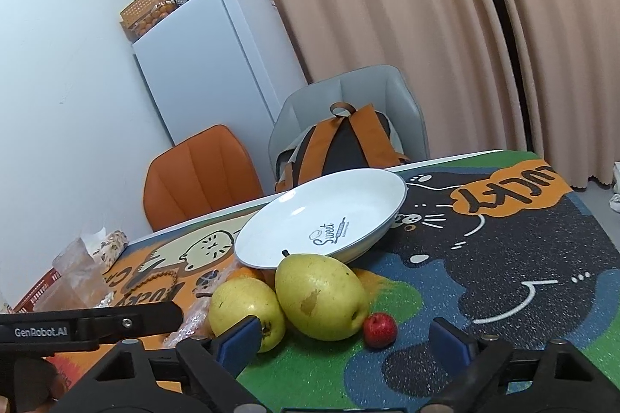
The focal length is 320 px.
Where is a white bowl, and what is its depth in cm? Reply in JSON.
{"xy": [336, 215], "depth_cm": 40.5}
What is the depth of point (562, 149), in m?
1.303
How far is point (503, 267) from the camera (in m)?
0.241
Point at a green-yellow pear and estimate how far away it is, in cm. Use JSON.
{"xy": [319, 292], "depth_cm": 21.0}
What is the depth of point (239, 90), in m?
1.041
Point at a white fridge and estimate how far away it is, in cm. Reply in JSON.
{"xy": [220, 61], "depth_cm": 97.9}
